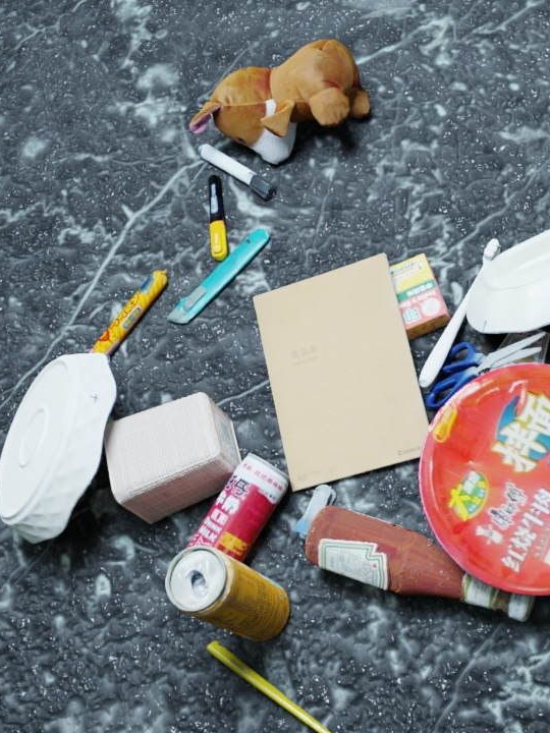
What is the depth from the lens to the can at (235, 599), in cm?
82.3
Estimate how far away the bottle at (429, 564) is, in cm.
82.7
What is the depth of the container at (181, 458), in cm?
93.9
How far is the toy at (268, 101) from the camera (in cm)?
108.4
